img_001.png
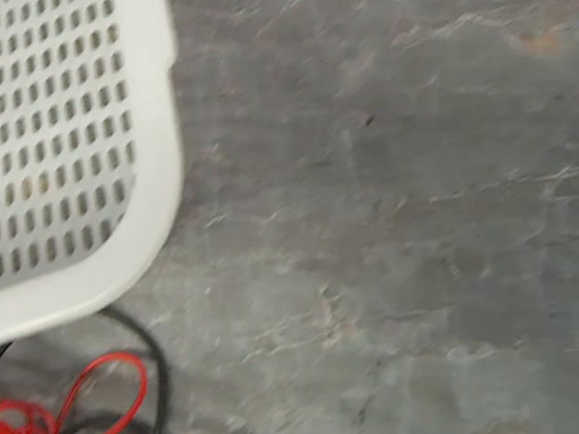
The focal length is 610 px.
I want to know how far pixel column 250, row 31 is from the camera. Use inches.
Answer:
11.4 inches
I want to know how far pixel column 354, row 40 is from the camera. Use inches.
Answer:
11.0 inches
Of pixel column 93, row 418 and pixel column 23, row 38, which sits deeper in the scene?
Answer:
pixel column 23, row 38
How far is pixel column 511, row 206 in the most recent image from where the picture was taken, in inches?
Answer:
10.0 inches
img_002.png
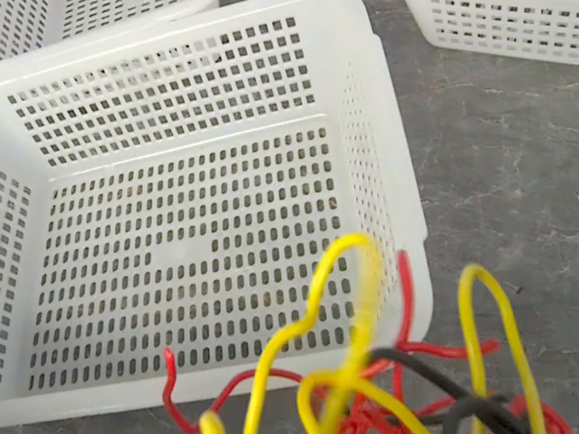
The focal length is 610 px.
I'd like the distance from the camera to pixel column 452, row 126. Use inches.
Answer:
19.0 inches
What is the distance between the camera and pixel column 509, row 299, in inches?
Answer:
16.4 inches
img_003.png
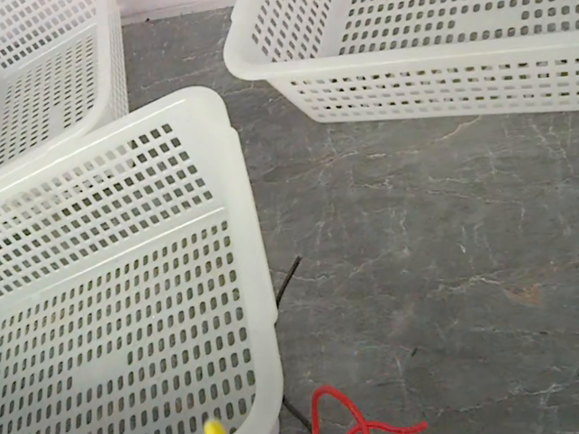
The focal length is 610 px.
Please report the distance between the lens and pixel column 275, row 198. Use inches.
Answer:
20.0 inches
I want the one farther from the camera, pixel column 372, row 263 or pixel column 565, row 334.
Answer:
pixel column 372, row 263
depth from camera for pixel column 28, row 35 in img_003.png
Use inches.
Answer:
29.3 inches
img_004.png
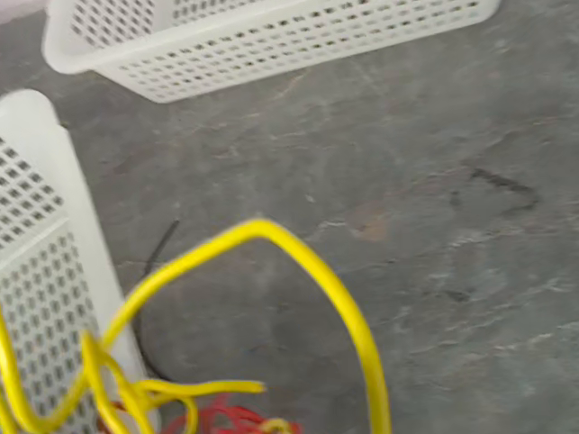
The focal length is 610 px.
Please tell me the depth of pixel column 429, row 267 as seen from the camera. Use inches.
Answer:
14.9 inches
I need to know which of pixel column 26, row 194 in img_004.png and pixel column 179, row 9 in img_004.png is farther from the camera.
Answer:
pixel column 179, row 9 in img_004.png
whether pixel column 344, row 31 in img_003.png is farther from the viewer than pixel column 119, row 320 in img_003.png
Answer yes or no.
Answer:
yes
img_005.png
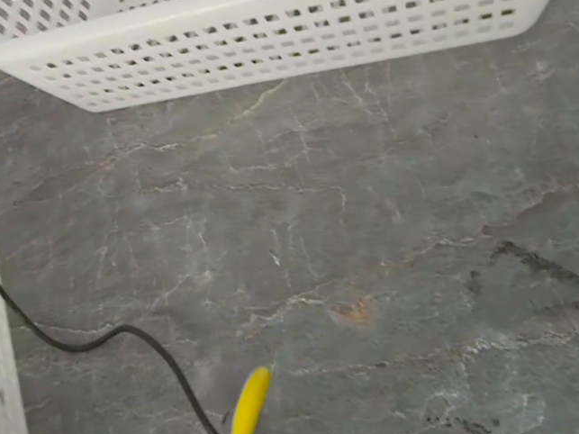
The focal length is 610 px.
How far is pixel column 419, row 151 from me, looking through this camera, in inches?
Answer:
12.6 inches
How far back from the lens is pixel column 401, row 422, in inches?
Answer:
10.7 inches
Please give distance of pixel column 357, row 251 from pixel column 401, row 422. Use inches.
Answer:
2.9 inches
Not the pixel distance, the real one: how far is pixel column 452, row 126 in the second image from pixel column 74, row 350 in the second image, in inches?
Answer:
13.1 inches
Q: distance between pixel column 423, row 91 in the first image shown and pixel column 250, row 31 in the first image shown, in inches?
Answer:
3.4 inches
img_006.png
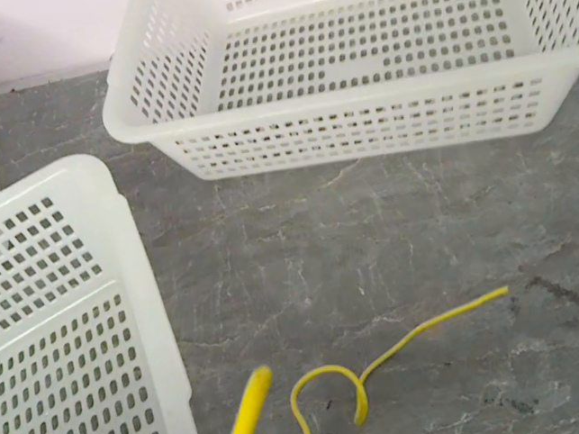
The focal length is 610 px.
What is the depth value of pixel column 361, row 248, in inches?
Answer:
17.6 inches
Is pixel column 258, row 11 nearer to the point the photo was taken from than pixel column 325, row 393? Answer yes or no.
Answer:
no
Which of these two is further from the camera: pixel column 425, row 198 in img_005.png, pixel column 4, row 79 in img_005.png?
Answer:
pixel column 4, row 79 in img_005.png
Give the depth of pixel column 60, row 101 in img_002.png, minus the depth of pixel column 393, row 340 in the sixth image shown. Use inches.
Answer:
3.1 inches
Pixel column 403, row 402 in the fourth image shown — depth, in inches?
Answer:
13.9 inches
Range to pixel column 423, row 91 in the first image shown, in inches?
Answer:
10.6 inches
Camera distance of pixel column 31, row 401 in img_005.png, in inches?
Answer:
12.6 inches
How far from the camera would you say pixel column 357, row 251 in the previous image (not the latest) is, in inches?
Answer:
12.0 inches
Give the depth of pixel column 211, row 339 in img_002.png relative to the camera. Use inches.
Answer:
17.3 inches
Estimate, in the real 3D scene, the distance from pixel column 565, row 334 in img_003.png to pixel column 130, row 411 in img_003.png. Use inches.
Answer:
11.6 inches
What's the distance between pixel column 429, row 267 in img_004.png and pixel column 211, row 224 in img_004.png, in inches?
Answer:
6.1 inches
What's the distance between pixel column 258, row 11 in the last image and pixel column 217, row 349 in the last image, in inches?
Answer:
13.0 inches
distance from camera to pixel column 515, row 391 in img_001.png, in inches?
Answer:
9.5 inches
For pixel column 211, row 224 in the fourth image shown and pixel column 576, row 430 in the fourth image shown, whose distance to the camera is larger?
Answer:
pixel column 211, row 224 in the fourth image shown
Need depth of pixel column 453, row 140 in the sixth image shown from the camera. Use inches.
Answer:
18.0 inches
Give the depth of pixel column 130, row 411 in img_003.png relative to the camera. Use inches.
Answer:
17.7 inches
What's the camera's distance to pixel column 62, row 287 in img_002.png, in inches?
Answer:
19.1 inches
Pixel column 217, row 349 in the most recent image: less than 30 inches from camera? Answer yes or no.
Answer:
yes
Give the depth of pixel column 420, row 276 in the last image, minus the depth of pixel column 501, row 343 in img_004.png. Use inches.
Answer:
2.9 inches
